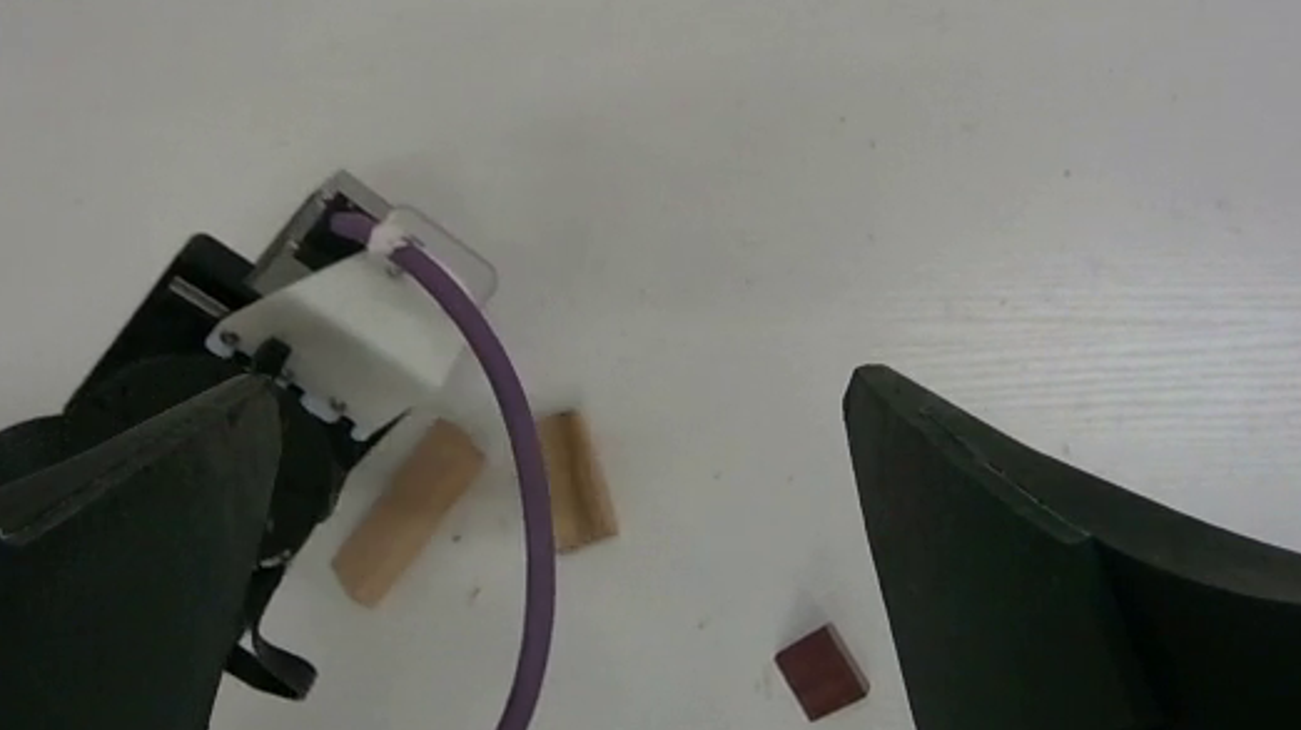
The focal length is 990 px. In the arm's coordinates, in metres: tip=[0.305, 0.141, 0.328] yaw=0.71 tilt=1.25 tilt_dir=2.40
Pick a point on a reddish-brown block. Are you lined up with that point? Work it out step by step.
Reddish-brown block: at (821, 668)
Going straight down, the gripper lands at: (819, 545)
Offset right in the image ≈ -0.003 m
Offset up in the image ≈ -0.048 m
Image right, in the arm's axes = (cos(yaw), sin(yaw)) = (cos(0.71), sin(0.71)) = (0.758, 0.652)
Image up, in the arm's axes = (-sin(yaw), cos(yaw)) = (-0.652, 0.758)
Move = offset right × image right + offset up × image up = -0.003 × (0.758, 0.652) + (-0.048) × (-0.652, 0.758) = (0.029, -0.038) m
Goal = tip + move = (0.305, 0.141) + (0.029, -0.038) = (0.334, 0.103) m
Length of the move = √(0.029² + (-0.038)²) = 0.048 m
Lined up (within 0.02 m)? 0.048 ≥ 0.02, so no
